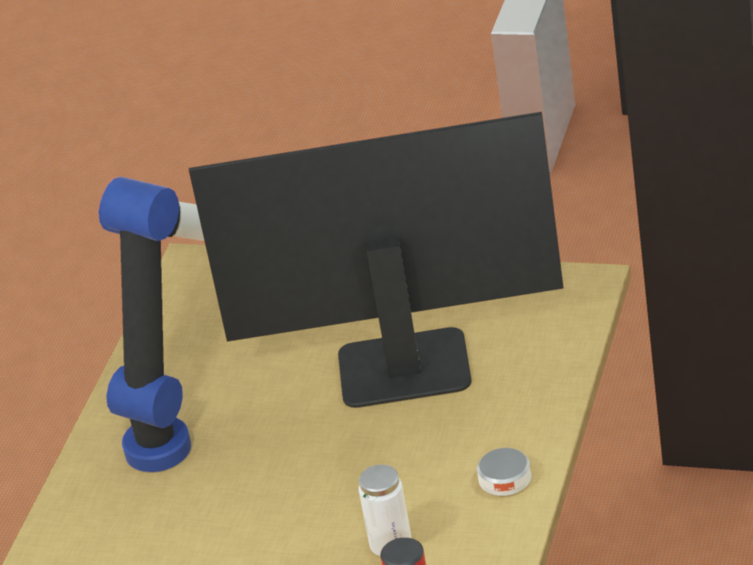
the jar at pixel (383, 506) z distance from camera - 13.4 feet
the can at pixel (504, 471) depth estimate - 13.8 feet
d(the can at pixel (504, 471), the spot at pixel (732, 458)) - 4.8 feet
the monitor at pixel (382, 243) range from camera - 14.2 feet
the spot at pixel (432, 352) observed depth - 14.8 feet
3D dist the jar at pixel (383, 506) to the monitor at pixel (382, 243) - 1.6 feet
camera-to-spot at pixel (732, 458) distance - 18.3 feet
